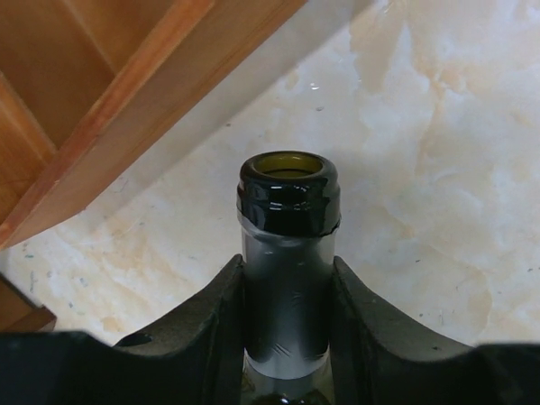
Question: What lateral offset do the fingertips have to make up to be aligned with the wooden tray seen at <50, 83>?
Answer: Left: 8.7 cm.

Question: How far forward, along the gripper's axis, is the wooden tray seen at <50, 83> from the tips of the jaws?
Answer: 4.6 cm.

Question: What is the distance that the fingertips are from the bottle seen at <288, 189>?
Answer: 5.6 cm.

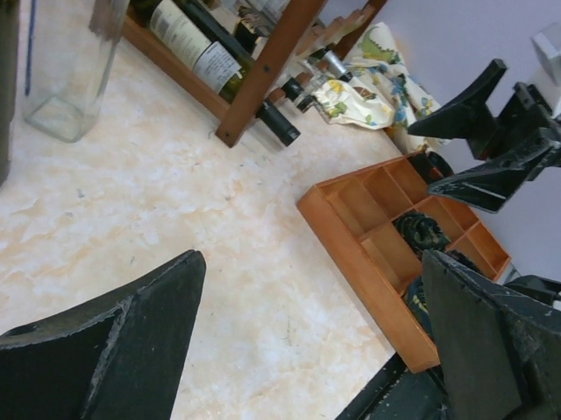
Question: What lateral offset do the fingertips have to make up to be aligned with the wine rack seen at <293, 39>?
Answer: Left: 1.9 cm.

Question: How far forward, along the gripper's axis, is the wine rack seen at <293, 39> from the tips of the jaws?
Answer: 30.8 cm.

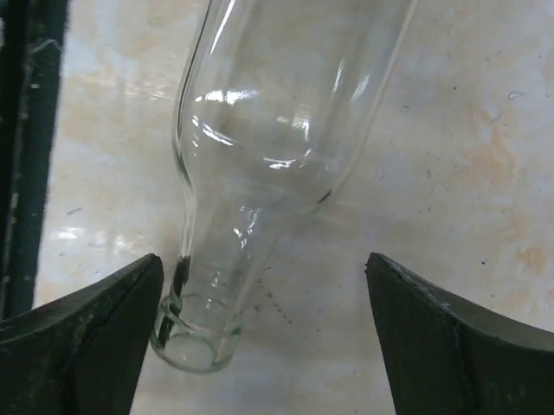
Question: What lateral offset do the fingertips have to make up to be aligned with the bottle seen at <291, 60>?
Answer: Right: 1.1 cm.

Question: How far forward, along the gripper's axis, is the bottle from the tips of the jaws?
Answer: 5.7 cm.

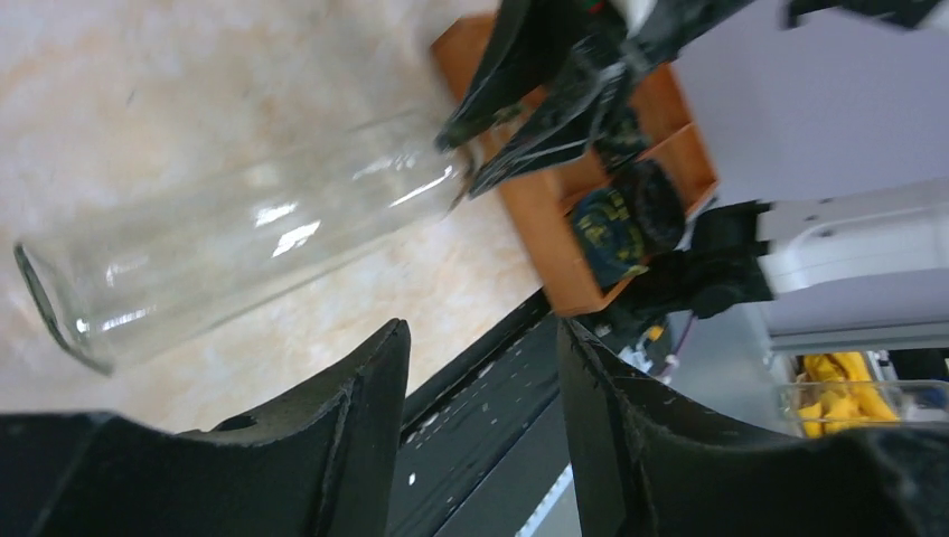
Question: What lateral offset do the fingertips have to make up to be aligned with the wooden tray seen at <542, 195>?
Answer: Right: 4.8 cm.

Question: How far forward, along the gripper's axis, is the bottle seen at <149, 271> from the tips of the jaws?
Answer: 7.6 cm.

